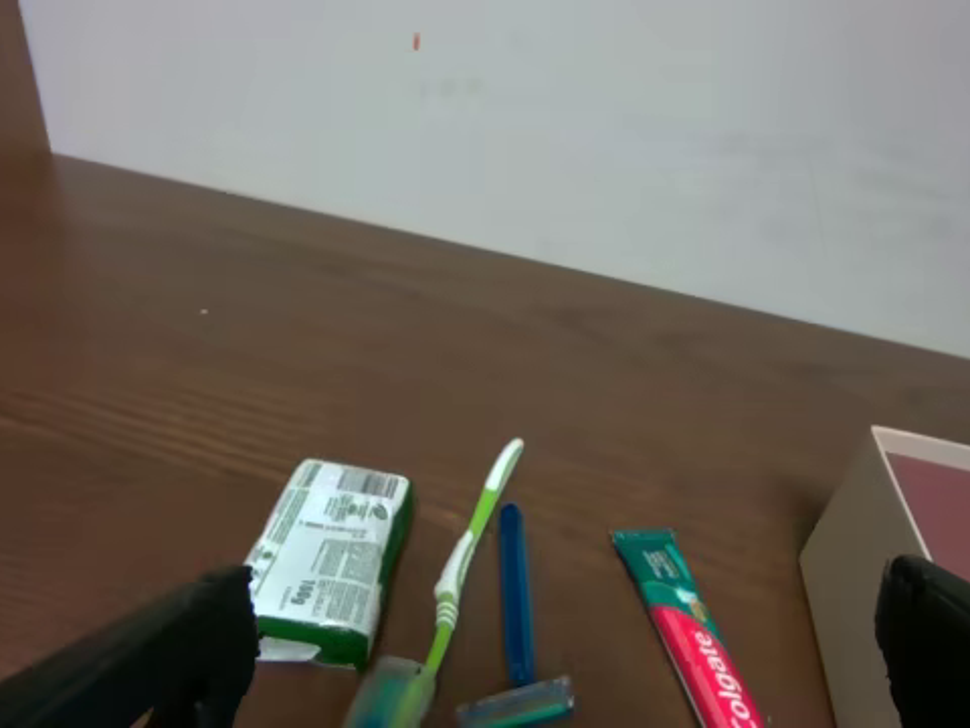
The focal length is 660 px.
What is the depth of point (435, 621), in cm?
27.9
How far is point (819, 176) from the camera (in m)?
0.555
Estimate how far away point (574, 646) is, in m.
0.282
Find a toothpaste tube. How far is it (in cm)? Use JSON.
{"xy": [645, 547], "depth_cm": 32.9}
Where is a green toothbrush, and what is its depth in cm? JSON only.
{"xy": [395, 696], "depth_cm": 23.7}
